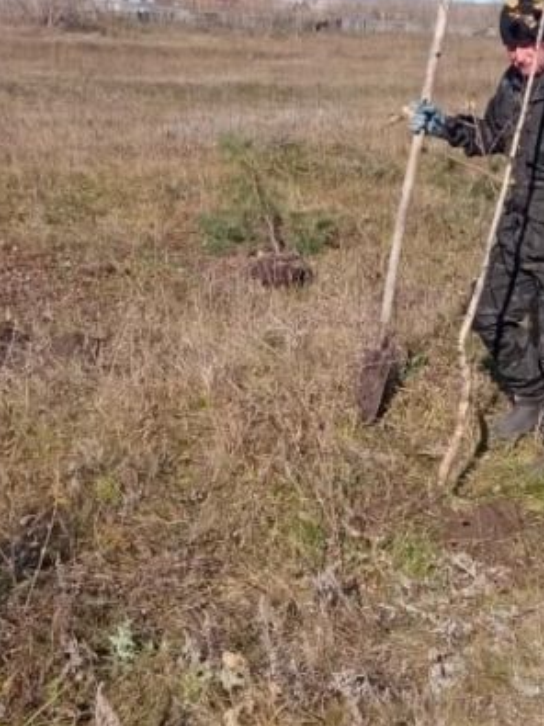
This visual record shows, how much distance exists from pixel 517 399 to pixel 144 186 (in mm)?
5770

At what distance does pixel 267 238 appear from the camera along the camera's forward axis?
7661 mm

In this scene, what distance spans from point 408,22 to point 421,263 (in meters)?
58.6

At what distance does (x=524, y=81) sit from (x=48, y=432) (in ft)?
7.51

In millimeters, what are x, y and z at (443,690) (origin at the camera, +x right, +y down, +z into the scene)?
(486, 918, 3012)

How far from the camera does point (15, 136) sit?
11926mm

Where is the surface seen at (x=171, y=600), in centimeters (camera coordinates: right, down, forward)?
(-31, 74, 340)

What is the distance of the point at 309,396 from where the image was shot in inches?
172

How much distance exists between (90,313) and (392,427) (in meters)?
2.48

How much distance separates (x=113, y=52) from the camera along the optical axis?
107ft

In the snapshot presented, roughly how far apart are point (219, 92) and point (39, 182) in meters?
12.8

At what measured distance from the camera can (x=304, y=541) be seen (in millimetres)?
3659

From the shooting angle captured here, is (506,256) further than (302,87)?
No

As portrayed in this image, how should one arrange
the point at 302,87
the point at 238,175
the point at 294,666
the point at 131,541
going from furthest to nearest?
the point at 302,87
the point at 238,175
the point at 131,541
the point at 294,666

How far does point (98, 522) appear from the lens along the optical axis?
379cm

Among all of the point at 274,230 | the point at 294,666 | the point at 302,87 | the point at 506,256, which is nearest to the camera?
the point at 294,666

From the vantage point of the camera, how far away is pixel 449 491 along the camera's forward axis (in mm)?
3995

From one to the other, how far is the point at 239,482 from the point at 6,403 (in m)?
1.07

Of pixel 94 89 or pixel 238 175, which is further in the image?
pixel 94 89

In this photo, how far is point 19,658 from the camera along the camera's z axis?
121 inches

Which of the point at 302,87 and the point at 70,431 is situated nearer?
the point at 70,431

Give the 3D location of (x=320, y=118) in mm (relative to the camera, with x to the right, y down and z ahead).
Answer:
(703, -3506, 15150)

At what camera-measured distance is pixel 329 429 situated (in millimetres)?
4122
